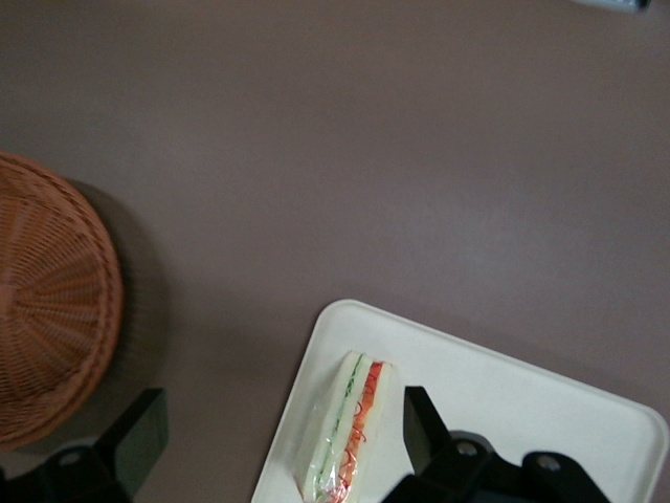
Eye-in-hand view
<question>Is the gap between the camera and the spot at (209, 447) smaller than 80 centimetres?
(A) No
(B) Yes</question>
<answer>B</answer>
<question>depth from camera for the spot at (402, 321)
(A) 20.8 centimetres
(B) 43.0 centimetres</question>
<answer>B</answer>
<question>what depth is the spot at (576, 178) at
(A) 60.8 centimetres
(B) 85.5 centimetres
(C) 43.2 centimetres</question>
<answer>C</answer>
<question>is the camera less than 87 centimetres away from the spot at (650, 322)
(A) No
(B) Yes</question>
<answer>B</answer>
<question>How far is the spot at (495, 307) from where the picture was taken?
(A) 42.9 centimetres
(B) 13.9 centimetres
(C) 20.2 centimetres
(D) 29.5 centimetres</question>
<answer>A</answer>
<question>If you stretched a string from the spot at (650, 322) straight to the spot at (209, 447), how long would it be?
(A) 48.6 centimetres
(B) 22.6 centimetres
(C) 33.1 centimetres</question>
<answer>A</answer>
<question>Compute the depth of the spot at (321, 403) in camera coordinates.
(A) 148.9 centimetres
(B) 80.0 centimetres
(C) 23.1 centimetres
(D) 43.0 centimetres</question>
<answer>D</answer>
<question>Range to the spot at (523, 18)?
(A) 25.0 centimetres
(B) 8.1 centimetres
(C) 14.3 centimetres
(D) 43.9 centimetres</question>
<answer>D</answer>
